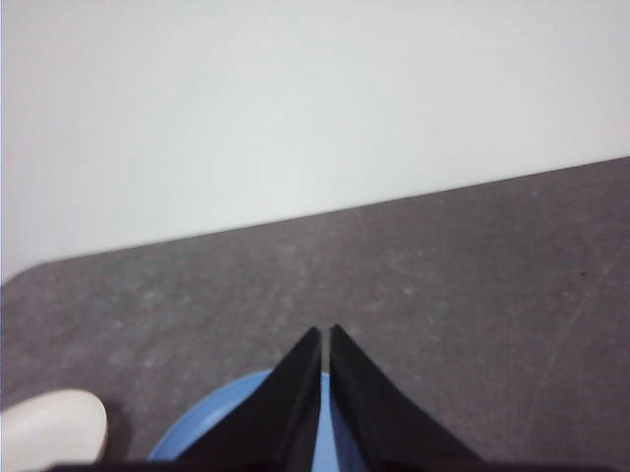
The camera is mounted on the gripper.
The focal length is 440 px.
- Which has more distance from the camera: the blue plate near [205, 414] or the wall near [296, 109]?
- the wall
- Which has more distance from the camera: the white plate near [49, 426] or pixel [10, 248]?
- pixel [10, 248]
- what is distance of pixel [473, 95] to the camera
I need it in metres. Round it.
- about 0.69 metres
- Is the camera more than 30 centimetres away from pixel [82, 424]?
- yes
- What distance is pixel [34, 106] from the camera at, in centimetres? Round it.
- about 78 centimetres
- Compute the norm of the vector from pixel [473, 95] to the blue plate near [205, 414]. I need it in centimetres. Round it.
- about 58 centimetres
